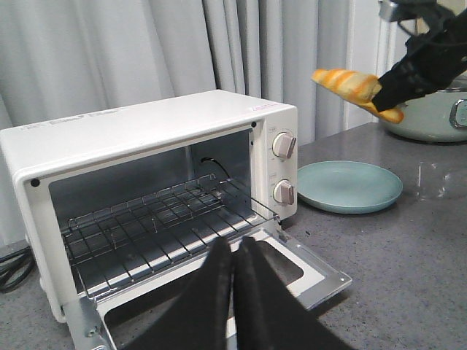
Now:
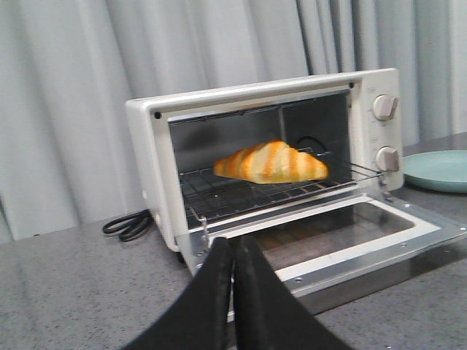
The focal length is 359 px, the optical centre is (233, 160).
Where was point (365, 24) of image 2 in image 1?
[270, 26]
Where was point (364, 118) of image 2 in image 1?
[264, 156]
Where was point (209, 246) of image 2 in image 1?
[101, 319]
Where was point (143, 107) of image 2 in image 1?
[13, 176]
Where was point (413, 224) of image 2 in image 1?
[302, 272]
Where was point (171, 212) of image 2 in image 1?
[56, 281]
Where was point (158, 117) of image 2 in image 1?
[36, 184]
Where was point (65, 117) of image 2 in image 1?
out of view
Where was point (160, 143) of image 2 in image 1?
[39, 212]
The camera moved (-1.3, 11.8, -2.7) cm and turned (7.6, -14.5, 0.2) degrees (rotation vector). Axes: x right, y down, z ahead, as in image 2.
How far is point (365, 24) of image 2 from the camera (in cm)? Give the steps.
Match in image 1: (270, 26)
Lens distortion: small
Without the rotation = (270, 26) rotated by (-7.6, 14.5, -0.2) degrees = (363, 72)
Shift in y = 72 - 24 = 48 px
Pixels from centre = 72 - 160 = -88 px
Depth = (focal length · move down - pixels from centre · move ahead) / shift = (359 · 11.8 - (-88) · (-2.7)) / 48 = (4236.2 - 237.6) / 48 = 3998.6 / 48 = 83.3 cm
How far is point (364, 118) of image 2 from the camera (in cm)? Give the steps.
Match in image 1: (264, 156)
Lens distortion: small
Without the rotation = (264, 156) rotated by (-7.6, 14.5, -0.2) degrees = (360, 205)
Shift in y = 205 - 118 = 87 px
Pixels from centre = 205 - 160 = 45 px
Depth = (focal length · move down - pixels from centre · move ahead) / shift = (359 · 11.8 - 45 · (-2.7)) / 87 = (4236.2 - (-121.5)) / 87 = 4357.7 / 87 = 50.1 cm
